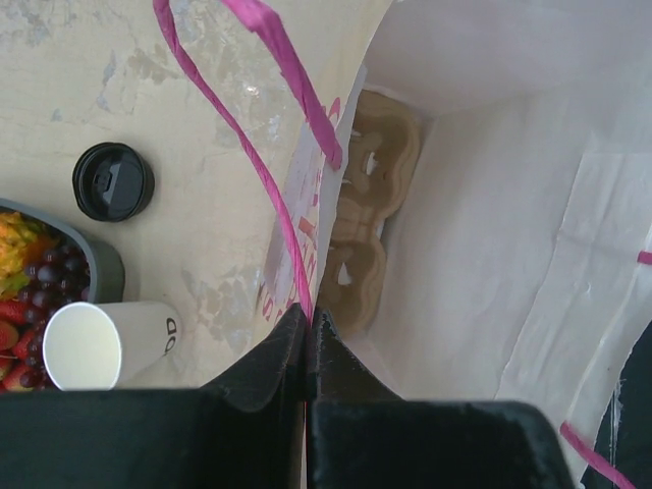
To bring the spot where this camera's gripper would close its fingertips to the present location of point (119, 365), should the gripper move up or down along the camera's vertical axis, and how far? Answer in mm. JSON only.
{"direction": "down", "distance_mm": 80}

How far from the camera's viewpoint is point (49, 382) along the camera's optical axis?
1.535ft

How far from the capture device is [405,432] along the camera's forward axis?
31 millimetres

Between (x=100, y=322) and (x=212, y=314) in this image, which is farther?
(x=212, y=314)

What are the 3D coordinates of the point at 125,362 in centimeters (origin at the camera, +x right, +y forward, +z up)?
(-18.7, 35.6, -10.3)

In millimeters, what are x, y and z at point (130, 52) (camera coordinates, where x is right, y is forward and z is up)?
(-243, 473, 235)

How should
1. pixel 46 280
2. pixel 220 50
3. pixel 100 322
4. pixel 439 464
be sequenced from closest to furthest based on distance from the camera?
pixel 439 464 → pixel 100 322 → pixel 46 280 → pixel 220 50

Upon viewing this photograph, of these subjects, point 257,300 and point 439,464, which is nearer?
point 439,464

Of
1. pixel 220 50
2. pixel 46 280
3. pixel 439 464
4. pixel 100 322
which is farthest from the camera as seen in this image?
pixel 220 50

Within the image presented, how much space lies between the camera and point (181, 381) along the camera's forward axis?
458 mm

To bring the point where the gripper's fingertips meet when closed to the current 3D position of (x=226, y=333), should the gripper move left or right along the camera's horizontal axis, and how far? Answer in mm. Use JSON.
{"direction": "left", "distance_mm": 110}

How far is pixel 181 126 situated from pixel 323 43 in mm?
186

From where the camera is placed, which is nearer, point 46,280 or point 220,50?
point 46,280

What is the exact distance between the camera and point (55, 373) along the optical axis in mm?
365

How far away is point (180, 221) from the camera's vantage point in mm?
458

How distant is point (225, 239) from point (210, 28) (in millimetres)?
242

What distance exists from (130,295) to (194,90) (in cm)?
25.4

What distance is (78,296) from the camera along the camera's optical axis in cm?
43.7

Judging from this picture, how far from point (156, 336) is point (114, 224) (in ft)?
0.536

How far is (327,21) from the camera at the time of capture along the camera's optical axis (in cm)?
41.5

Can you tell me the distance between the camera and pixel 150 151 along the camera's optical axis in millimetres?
467

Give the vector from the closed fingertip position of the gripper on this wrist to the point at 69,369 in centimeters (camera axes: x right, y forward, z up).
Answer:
(-23.6, 21.7, -8.9)

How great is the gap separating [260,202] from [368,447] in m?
0.417

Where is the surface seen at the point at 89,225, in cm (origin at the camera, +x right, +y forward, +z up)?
(-30.0, 48.6, 2.7)

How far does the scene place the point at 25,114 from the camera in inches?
20.11

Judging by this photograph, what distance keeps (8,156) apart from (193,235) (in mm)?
295

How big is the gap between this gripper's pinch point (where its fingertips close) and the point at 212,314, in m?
0.330
